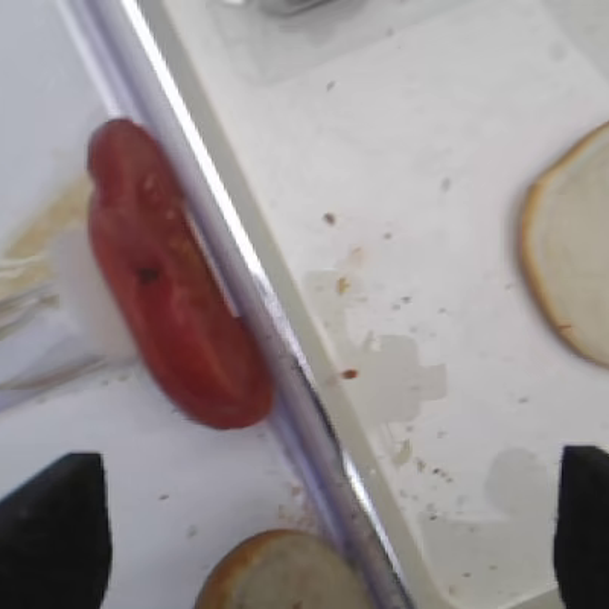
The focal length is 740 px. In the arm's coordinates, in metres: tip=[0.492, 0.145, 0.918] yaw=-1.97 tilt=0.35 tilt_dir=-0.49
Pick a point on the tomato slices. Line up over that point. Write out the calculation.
Tomato slices: at (172, 299)
Going straight down, the gripper lands at: (315, 403)
Offset right in the image ≈ -0.039 m
Offset up in the image ≈ 0.035 m
Image right, in the arm's axes = (cos(yaw), sin(yaw)) = (cos(-1.97), sin(-1.97)) = (-0.389, -0.921)
Image up, in the arm's axes = (-sin(yaw), cos(yaw)) = (0.921, -0.389)
Move = offset right · image right + offset up · image up = -0.039 · (-0.389, -0.921) + 0.035 · (0.921, -0.389) = (0.047, 0.022) m
Goal = tip + move = (0.492, 0.145) + (0.047, 0.022) = (0.539, 0.167) m
Length of the move = √(0.047² + 0.022²) = 0.052 m
Lined up before the move (within 0.02 m)? 0.052 ≥ 0.02, so no
